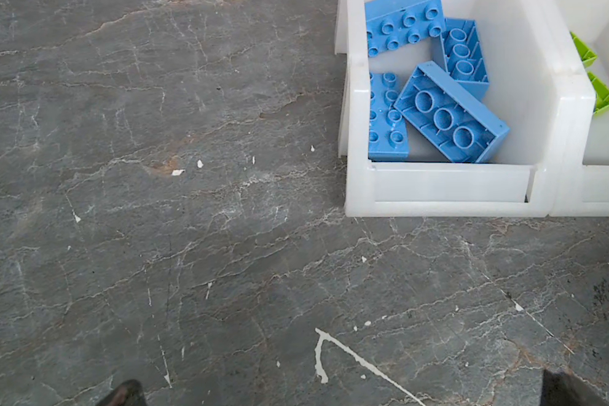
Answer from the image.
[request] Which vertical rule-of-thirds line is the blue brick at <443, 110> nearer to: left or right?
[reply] right
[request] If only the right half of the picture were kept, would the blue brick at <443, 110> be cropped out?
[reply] no
